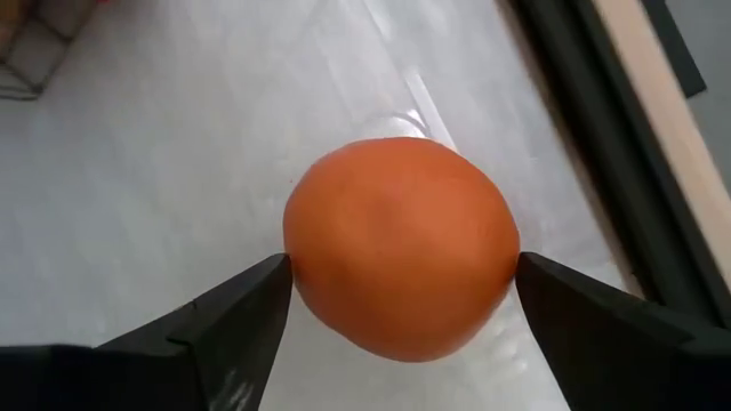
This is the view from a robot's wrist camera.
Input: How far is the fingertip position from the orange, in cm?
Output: 1.6 cm.
